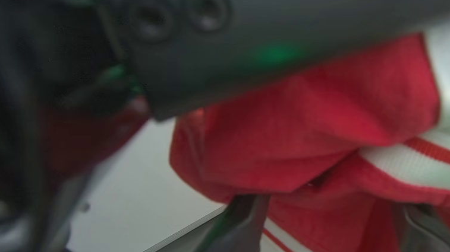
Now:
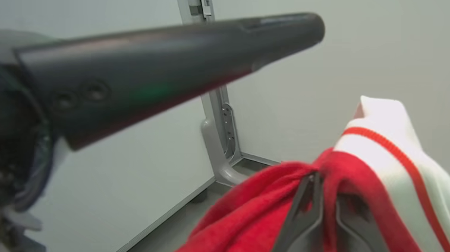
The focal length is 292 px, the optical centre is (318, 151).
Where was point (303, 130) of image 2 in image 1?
hidden
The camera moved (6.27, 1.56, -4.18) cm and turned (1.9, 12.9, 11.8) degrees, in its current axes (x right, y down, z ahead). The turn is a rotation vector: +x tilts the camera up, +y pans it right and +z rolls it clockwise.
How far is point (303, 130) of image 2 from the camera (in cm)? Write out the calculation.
In image 1: hidden, so can't triangulate
Estimated depth ≈ 76.5 cm
